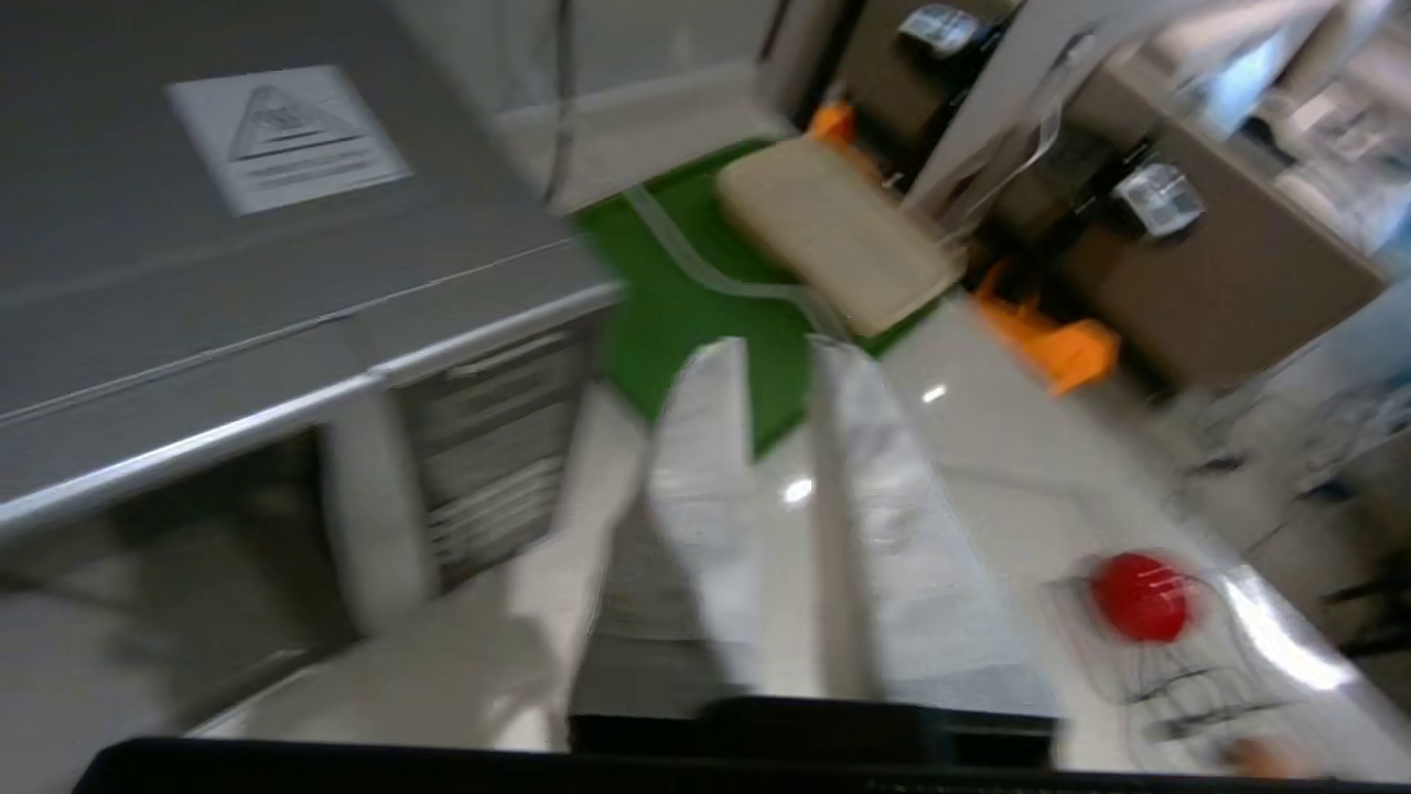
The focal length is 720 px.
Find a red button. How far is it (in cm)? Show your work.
Pixel: (1140, 594)
Edge pixels: (1141, 554), (1141, 643)
Size in pixels = 643 - 554 = 89 px
Actual size ≈ 7.5 cm
Distance from the camera = focal length · actual size / size in pixels = 720 · 7.5 / 89 = 60.7 cm
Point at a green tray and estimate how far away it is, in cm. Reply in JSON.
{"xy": [682, 298], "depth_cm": 71.2}
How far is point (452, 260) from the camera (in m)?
0.283
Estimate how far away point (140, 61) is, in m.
0.310
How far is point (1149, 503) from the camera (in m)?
0.728
